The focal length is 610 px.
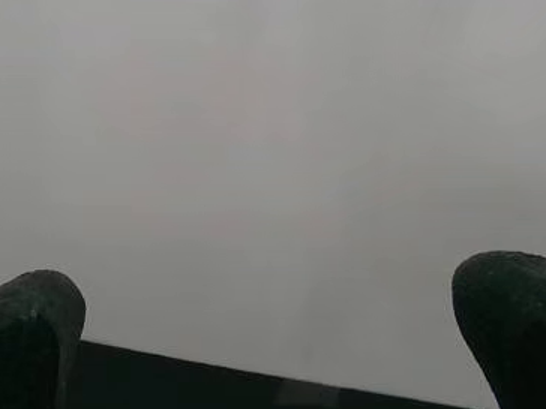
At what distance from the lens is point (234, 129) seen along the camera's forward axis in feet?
1.606

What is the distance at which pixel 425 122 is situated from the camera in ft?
1.497

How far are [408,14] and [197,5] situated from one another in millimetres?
149

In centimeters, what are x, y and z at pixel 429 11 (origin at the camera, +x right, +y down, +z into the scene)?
(10.5, -13.0, 41.7)

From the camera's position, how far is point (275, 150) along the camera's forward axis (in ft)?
1.616

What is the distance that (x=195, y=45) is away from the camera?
0.457 m

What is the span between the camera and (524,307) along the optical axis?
82 millimetres

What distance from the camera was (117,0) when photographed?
1.468ft

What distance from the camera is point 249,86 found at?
1.537 feet

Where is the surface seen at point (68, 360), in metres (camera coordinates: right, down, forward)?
(-0.030, 0.023, 0.088)

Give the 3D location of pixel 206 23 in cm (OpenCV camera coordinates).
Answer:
(-4.9, -13.4, 44.7)

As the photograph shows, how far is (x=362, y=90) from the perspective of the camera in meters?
0.453

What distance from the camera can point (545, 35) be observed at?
409 mm

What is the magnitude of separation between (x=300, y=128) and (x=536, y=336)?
0.407m
